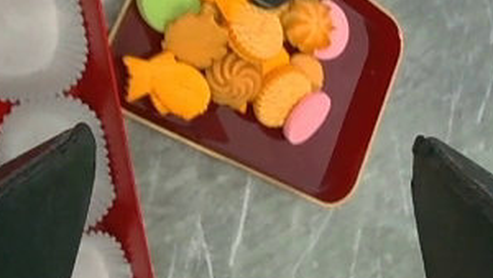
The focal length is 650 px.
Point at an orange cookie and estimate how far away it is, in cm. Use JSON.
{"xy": [285, 86], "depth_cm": 45.7}
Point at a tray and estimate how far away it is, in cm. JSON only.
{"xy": [321, 171], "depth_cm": 51.8}
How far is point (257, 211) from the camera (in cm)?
48.3
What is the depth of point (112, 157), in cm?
37.3
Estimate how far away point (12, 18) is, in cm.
35.0
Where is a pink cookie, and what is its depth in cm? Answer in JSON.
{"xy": [309, 111], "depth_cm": 47.9}
